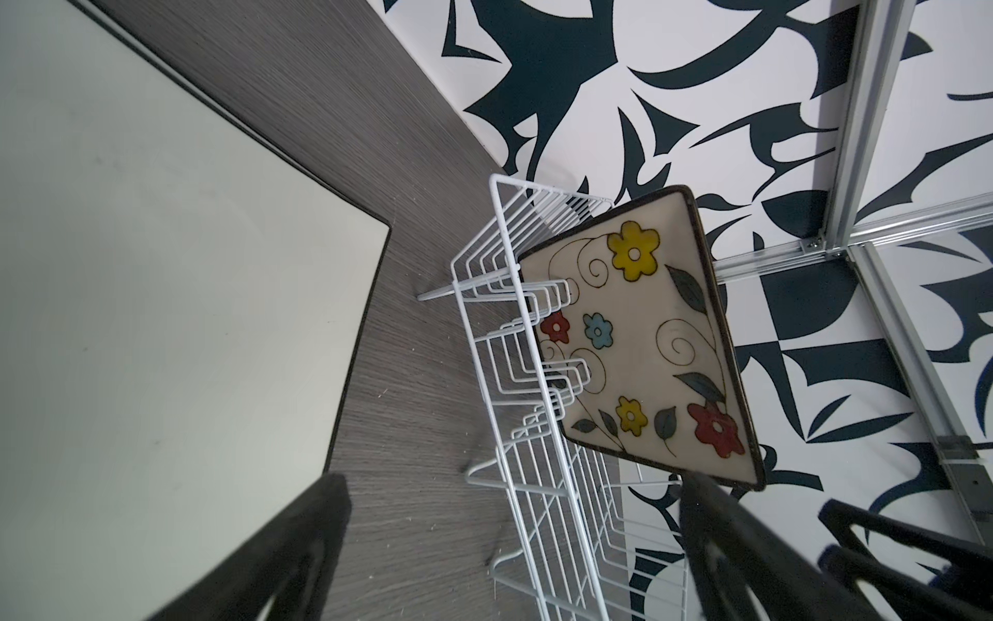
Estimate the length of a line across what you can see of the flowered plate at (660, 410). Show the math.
True size ~ 21.3 cm
Edge pixels: (602, 215), (668, 469)
Size in pixels = sqrt((668 - 602)**2 + (469 - 215)**2) = 262 px
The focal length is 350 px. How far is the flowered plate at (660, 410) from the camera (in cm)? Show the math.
Depth = focal length * true size / size in pixels = 350 * 21.3 / 262 = 28.5 cm
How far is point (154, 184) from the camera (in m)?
0.142
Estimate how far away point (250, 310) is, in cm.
16.1
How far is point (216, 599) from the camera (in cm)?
5.6
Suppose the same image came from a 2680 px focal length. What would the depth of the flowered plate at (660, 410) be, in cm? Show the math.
Depth = focal length * true size / size in pixels = 2680 * 21.3 / 262 = 217.9 cm
